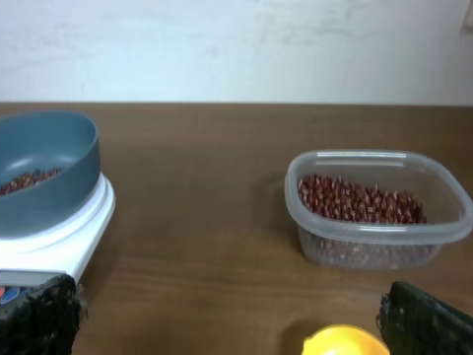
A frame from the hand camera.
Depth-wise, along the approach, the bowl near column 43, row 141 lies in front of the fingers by 11.9 inches.
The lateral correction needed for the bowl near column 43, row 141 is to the left.
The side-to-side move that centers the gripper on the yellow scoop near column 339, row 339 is 3.0 inches to the right.
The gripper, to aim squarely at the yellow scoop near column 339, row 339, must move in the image down.
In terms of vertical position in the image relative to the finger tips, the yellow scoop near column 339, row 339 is further down.
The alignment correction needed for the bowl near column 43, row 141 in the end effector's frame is 9.4 inches to the left and 2.0 inches down.
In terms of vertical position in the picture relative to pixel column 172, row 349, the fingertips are further up.
